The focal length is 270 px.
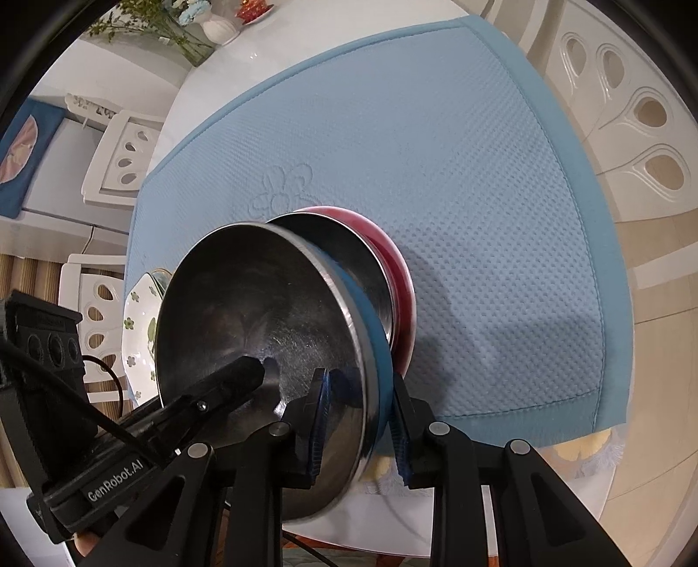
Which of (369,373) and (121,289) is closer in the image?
(369,373)

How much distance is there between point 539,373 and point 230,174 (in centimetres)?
40.1

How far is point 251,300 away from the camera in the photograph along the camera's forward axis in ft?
0.459

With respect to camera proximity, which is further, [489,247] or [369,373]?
[489,247]

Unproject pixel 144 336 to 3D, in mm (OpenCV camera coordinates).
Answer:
(-321, 44, 331)

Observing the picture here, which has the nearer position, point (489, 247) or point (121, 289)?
point (489, 247)

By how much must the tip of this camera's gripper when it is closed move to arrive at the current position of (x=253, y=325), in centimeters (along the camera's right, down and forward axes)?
(-5.6, -2.7, 1.6)

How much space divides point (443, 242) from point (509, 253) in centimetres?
5.3

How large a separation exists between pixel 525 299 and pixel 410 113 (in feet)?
0.668

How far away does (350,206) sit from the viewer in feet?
0.753

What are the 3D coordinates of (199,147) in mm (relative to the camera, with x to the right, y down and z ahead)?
(-259, -275, 348)

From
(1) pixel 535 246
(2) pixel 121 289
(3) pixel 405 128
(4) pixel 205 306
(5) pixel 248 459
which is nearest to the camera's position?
(5) pixel 248 459

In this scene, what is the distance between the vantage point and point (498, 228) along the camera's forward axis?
18.0 cm

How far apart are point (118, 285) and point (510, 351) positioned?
2.477 feet

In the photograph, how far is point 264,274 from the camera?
13.1cm

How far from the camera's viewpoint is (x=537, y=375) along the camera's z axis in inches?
6.29

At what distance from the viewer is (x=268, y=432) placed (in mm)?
72

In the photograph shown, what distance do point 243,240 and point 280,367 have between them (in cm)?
7.3

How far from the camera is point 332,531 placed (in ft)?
0.708

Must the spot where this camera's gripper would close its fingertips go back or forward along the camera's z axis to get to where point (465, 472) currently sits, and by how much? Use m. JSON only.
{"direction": "back", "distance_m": 0.076}

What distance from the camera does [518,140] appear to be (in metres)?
0.171

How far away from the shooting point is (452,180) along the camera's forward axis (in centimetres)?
19.5

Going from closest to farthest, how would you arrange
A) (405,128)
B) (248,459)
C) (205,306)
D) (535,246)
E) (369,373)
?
(248,459) → (369,373) → (205,306) → (535,246) → (405,128)

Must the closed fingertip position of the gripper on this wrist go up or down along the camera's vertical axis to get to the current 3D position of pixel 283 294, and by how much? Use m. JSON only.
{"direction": "up", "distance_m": 0.044}

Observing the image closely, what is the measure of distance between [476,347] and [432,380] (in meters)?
0.041

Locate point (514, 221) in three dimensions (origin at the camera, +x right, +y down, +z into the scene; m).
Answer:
(0.128, -0.068, 0.175)

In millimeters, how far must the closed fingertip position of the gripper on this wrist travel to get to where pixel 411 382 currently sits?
84
